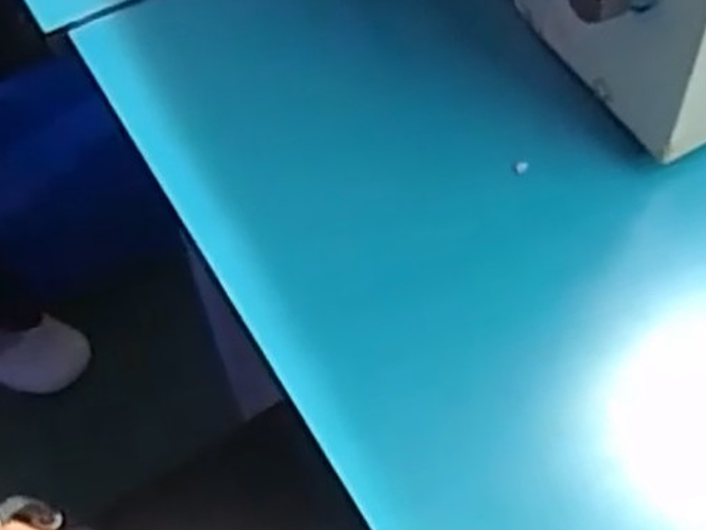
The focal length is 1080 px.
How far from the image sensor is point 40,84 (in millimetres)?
935

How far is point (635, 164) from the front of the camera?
1.538 feet

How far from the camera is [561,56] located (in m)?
0.477

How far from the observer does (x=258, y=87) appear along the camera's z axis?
0.508 metres

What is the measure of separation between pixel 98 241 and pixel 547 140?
578mm

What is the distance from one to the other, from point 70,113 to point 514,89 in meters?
0.552

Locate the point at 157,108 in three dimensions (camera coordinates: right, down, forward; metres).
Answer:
(-0.088, -0.070, 0.503)

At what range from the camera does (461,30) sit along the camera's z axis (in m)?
0.501

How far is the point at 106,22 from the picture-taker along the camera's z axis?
502 millimetres

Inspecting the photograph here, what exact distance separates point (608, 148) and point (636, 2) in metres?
0.081

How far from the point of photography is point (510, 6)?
499 mm

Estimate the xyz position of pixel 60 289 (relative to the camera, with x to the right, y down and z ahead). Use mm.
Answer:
(-271, 24, 1020)

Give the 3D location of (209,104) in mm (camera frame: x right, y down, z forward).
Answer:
(-65, -72, 505)

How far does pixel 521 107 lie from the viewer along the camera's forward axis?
0.488 metres

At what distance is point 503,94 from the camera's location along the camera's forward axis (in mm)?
492
